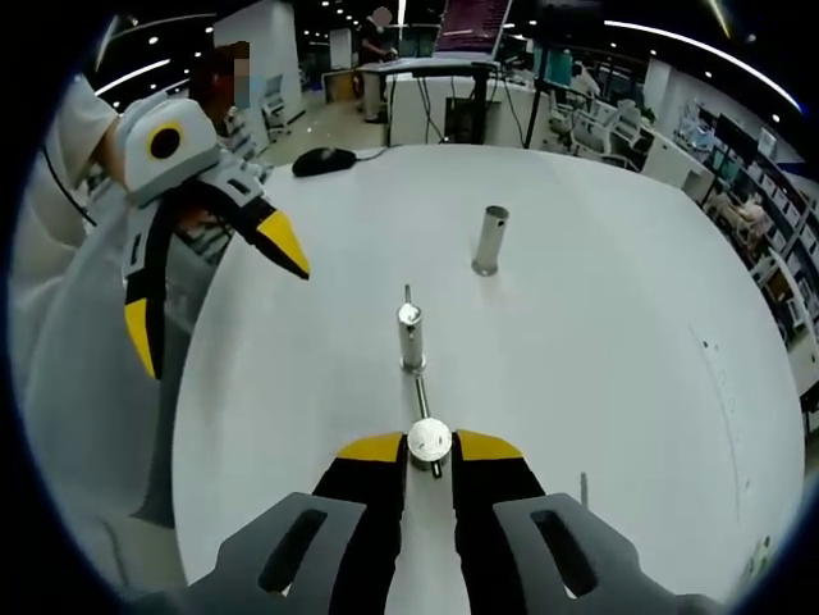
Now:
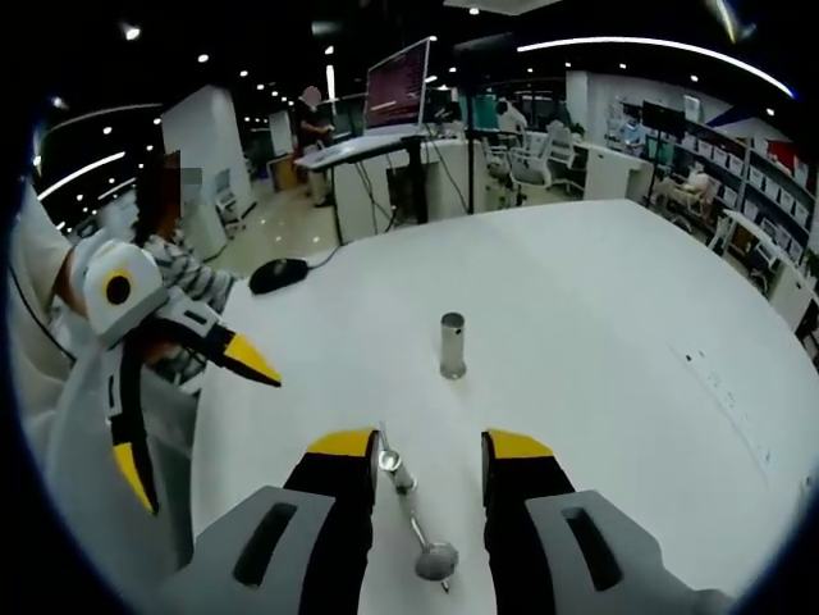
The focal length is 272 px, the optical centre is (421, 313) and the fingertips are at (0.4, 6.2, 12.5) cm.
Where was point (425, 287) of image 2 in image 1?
[471, 195]
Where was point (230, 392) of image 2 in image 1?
[252, 277]
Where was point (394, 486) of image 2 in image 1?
[403, 363]
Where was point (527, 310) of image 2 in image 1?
[566, 240]
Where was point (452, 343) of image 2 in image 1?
[490, 238]
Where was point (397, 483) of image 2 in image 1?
[407, 358]
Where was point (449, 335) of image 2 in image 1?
[491, 227]
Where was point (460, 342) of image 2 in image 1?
[498, 239]
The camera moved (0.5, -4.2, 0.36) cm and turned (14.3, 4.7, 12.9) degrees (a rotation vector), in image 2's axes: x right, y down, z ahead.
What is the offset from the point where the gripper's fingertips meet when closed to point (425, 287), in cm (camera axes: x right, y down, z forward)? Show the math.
Match in image 1: (471, 195)
Lens distortion: too large to triangulate
Depth ≈ 36.3 cm
Right of the camera = (x − centre x) × depth / focal length = (425 − 421) × 36.3 / 272 = 0.5 cm
Down from the camera = (y − centre y) × depth / focal length = (287 − 313) × 36.3 / 272 = -3.5 cm
Offset = (right, down, depth) − fingertips = (0.5, -3.5, 36.3) − (0.4, 6.2, 12.5) = (0.1, -9.7, 23.8) cm
Between the fingers? no
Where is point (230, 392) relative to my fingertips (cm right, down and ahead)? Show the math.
Match in image 1: (252, 277)
Lens distortion: too large to triangulate
Depth ≈ 24.7 cm
Right of the camera ≈ -22.0 cm
Down from the camera ≈ 9.1 cm
Offset = (right, down, depth) − fingertips = (-22.0, 9.1, 24.7) − (0.4, 6.2, 12.5) = (-22.4, 2.9, 12.2) cm
Between the fingers? no
